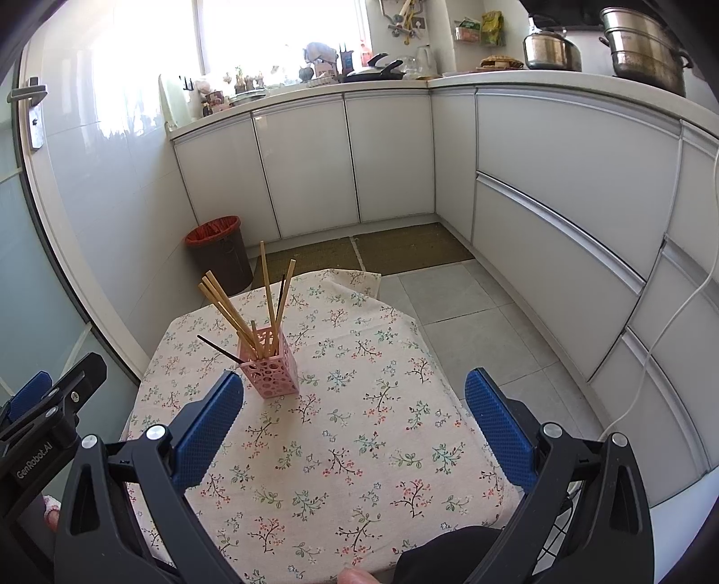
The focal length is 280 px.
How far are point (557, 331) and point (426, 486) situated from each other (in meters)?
0.616

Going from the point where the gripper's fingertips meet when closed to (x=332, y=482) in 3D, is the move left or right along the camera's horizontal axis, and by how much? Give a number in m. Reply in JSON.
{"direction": "left", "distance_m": 0.031}

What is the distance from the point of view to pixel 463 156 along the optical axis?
0.932m

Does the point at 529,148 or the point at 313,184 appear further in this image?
the point at 313,184

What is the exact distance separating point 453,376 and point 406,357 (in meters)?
0.327

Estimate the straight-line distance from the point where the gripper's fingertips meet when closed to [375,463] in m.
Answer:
0.285

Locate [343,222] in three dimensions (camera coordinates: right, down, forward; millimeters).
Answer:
(-53, -369, 1352)

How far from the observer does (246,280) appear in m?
1.197

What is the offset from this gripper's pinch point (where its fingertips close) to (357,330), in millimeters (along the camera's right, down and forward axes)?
(4, 31, 415)

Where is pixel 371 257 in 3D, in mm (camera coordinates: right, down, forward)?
(79, -177, 1258)

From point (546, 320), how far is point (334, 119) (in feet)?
3.688

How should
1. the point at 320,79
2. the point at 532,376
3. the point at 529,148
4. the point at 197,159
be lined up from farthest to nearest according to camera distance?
the point at 320,79, the point at 197,159, the point at 532,376, the point at 529,148

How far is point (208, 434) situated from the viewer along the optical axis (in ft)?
0.259

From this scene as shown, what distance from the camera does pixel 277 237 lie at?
1340 millimetres

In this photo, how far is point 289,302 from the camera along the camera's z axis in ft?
2.062

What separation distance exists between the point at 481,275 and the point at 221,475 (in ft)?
3.592

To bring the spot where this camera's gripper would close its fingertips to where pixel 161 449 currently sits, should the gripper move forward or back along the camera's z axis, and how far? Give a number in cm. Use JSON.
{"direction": "back", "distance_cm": 7.2}

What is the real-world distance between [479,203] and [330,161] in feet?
2.194

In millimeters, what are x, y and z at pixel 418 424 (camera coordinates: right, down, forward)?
(94, 190, 374)

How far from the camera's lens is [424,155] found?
1.181m

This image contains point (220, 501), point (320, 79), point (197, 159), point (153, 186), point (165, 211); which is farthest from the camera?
point (320, 79)

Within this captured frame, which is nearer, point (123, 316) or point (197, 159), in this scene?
point (123, 316)

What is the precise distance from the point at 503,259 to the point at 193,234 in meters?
1.275

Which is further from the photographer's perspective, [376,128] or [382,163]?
[382,163]

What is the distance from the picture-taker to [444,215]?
1.287 metres

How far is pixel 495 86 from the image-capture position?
0.580 metres

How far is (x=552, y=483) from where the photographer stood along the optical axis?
44 millimetres
